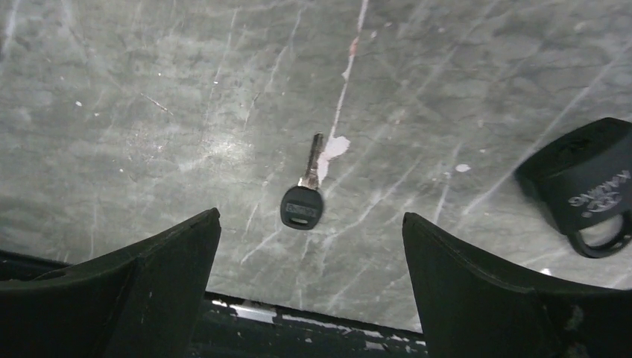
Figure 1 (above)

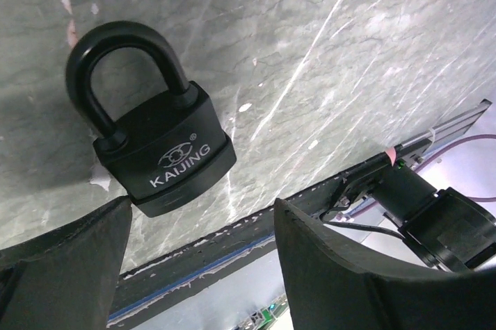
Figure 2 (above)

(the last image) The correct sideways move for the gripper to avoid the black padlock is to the right.
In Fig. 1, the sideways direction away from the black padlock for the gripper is left.
